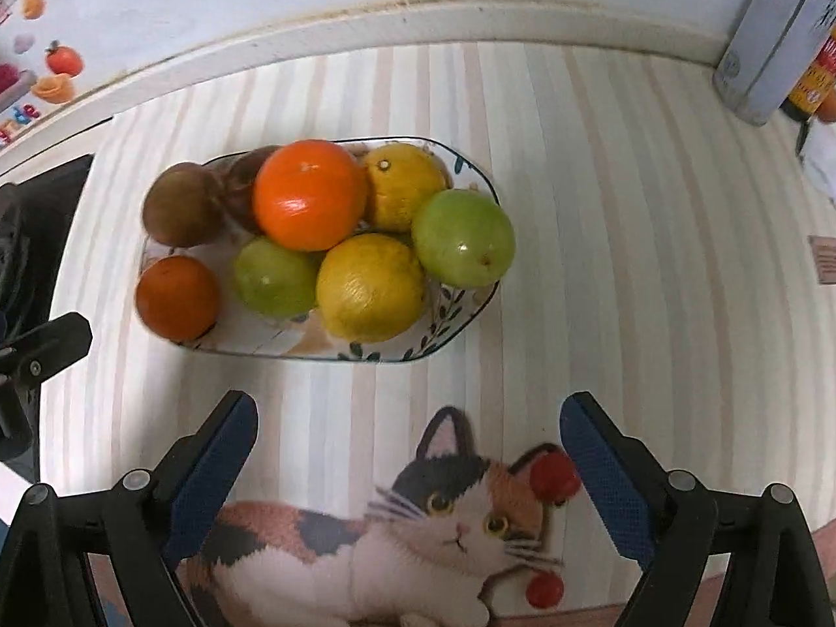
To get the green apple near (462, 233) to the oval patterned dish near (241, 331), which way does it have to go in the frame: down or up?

down

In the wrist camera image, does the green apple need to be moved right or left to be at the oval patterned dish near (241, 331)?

left

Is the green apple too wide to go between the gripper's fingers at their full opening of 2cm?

Yep.

